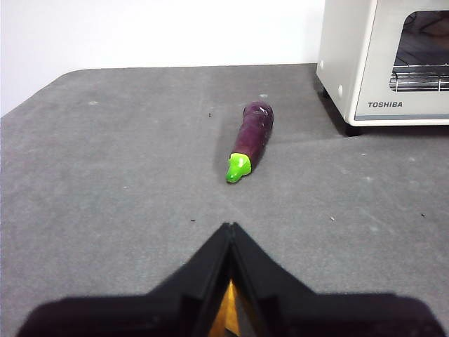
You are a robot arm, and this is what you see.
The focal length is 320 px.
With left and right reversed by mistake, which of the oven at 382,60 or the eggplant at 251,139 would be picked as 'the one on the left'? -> The oven.
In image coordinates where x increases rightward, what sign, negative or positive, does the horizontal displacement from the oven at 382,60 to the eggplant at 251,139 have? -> Negative.
